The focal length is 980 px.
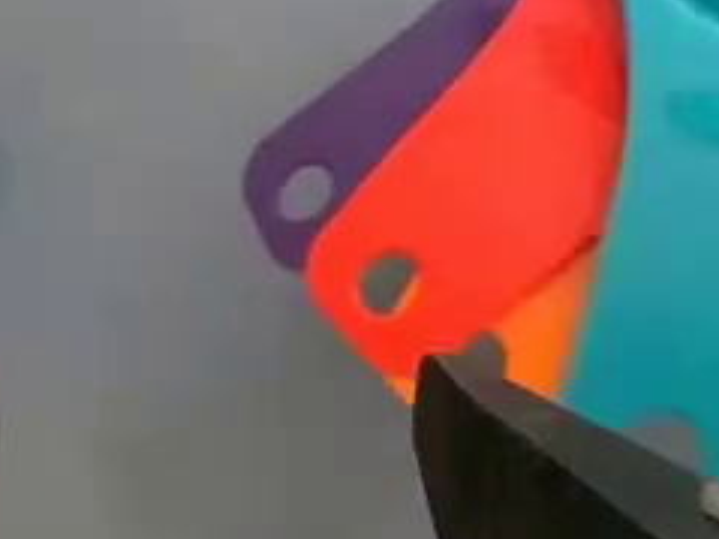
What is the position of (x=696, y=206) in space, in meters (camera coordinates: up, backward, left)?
(0.009, -0.156, -0.047)

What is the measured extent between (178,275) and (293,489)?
0.183ft

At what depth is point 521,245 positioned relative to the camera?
161mm

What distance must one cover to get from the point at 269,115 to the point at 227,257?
0.040 metres

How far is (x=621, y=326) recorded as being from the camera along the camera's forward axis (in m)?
0.156

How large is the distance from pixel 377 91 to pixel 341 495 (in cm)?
7.9

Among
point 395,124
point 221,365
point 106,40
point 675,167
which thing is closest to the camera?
point 675,167

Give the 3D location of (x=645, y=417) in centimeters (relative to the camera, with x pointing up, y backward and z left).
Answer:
(-2.1, -15.6, -4.0)

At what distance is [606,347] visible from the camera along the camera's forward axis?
0.512ft

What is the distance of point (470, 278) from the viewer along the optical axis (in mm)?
161

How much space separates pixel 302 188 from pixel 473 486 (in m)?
0.134

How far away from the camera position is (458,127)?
16.9cm

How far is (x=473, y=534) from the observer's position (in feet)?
0.322

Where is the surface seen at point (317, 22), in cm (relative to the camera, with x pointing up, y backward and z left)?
(6.3, -25.4, 1.2)

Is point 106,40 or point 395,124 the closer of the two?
point 395,124

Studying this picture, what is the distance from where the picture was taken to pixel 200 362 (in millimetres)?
213

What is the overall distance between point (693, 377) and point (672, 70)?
0.148 feet

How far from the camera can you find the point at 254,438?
205 mm

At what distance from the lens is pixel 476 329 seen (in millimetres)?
160

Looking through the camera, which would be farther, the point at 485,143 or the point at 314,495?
the point at 314,495

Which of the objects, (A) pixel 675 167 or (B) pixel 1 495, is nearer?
(A) pixel 675 167

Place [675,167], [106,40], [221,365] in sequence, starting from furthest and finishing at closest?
1. [106,40]
2. [221,365]
3. [675,167]

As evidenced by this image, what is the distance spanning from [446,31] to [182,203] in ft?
0.261
